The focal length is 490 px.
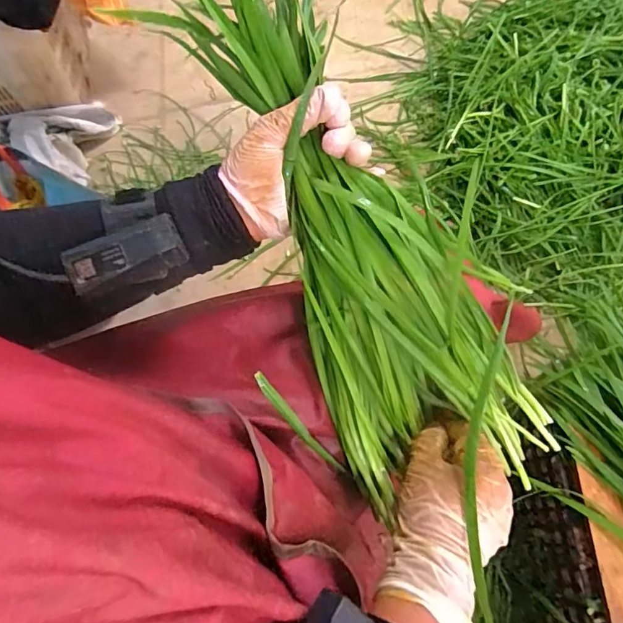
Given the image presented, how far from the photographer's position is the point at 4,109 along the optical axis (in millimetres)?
1054

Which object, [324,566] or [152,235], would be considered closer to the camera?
[152,235]

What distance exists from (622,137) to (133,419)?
3.132 ft

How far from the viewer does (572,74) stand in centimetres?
84.9

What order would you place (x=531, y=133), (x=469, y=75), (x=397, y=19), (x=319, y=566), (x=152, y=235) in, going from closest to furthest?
1. (x=152, y=235)
2. (x=319, y=566)
3. (x=531, y=133)
4. (x=469, y=75)
5. (x=397, y=19)

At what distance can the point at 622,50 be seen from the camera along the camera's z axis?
34.19 inches

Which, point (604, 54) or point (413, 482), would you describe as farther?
point (604, 54)

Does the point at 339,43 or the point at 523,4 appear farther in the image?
the point at 339,43

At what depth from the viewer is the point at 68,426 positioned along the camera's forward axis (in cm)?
22.4

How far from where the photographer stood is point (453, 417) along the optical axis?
397 mm

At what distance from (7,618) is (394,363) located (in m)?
0.26

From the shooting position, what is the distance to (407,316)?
35.7 cm

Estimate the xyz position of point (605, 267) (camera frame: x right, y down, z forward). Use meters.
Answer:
(0.532, -0.083, 0.825)

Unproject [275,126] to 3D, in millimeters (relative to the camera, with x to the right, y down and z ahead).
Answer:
(-23, -129, 329)

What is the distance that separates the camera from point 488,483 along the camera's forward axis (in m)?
0.34

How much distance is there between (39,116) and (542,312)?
1.11 metres

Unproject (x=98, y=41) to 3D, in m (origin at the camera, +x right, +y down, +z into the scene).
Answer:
(-0.536, -0.694, 1.238)

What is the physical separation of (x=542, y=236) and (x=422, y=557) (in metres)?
0.71

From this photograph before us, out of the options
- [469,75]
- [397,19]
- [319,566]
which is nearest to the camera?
[319,566]

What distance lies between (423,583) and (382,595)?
26mm

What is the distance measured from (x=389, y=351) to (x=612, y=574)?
1.131 feet

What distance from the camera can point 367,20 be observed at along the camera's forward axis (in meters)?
1.20

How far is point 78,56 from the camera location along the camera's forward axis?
111.5 centimetres
